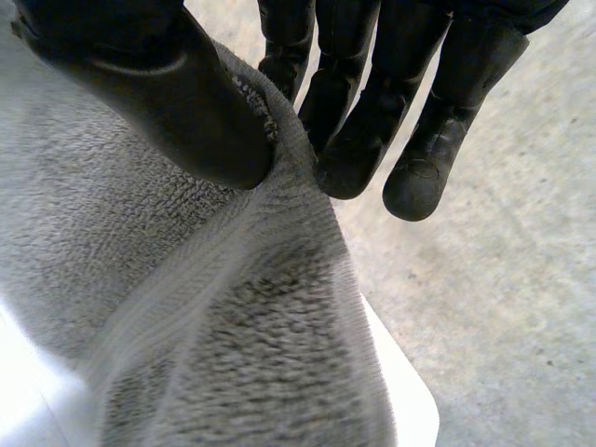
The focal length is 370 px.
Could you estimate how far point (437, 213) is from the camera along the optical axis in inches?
24.99

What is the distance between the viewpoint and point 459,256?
628 millimetres

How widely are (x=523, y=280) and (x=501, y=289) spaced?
1.42 inches

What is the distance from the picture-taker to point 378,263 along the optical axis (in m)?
0.702

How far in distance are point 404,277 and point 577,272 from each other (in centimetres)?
26.1

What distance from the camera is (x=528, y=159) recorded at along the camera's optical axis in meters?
0.557

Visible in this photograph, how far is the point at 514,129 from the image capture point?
55.9 centimetres

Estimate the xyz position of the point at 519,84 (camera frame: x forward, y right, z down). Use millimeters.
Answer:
(547, 338, -205)

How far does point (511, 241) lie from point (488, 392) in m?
0.276

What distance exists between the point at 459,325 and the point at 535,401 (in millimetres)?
166

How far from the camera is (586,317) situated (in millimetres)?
553

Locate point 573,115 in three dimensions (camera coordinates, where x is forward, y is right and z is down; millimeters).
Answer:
(521, 400, -151)

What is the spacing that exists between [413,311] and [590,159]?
14.38 inches

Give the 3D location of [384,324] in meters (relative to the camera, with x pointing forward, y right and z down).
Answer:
(0.717, 0.175, 0.204)

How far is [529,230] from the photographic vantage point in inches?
22.47

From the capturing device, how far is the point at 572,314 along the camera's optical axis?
0.561m

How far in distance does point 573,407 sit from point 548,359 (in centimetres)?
8.2

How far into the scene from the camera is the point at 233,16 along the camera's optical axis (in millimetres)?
768
